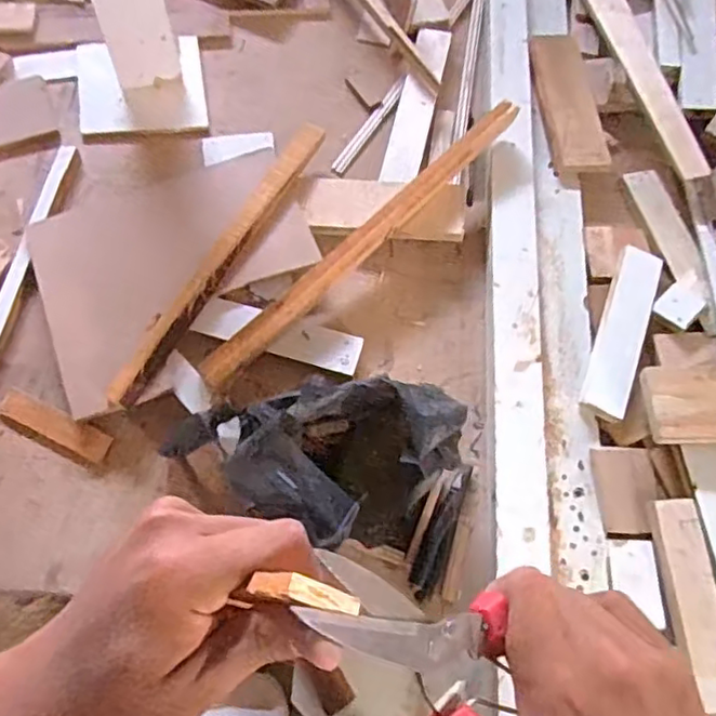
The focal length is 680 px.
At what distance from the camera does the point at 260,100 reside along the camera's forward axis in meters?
0.917

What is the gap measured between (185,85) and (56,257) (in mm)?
301

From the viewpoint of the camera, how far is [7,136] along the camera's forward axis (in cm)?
85.5

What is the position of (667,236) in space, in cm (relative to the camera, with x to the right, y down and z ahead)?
(39.1, -15.3, 85.6)

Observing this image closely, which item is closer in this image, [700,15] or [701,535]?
[701,535]

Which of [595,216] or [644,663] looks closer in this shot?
[644,663]

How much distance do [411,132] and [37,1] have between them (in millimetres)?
562

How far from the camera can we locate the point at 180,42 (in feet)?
3.046

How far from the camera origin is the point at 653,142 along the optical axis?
0.880 m

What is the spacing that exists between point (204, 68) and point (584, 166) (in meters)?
0.521

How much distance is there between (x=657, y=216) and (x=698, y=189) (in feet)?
0.184

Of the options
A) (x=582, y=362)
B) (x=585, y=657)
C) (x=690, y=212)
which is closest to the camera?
(x=585, y=657)

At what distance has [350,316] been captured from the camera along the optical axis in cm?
78.1

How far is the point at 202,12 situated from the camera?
0.966 meters

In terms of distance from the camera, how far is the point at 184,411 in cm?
70.8

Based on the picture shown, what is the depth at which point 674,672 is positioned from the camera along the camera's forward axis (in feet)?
0.934

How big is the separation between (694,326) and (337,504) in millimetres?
506

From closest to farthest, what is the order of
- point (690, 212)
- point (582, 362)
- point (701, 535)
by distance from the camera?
1. point (701, 535)
2. point (582, 362)
3. point (690, 212)

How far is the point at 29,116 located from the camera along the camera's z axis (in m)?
0.865

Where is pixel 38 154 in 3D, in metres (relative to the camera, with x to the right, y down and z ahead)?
(-0.400, -0.255, 0.851)

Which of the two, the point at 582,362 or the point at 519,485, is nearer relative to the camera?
the point at 519,485

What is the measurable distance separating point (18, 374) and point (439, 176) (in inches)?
20.30

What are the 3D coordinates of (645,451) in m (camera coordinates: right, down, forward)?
(0.307, 0.100, 0.725)
